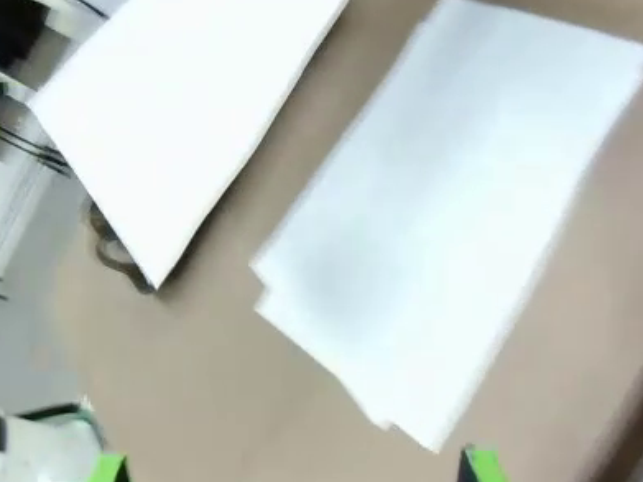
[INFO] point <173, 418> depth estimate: 524 mm
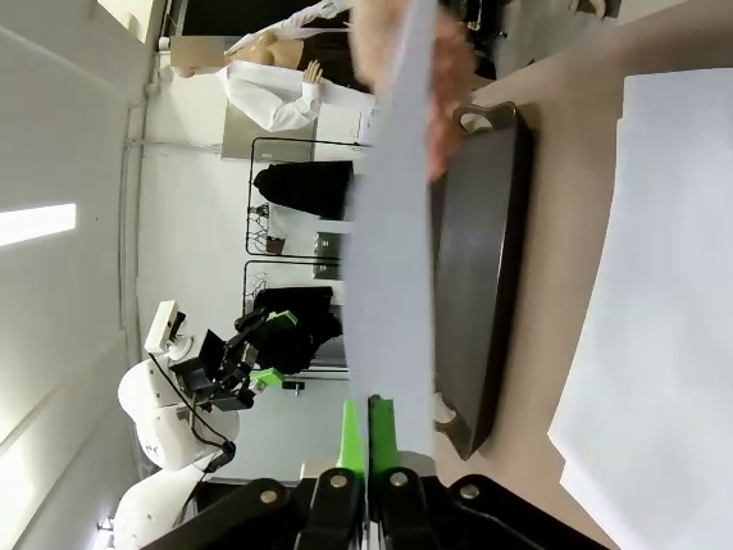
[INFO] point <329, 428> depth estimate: 4906 mm
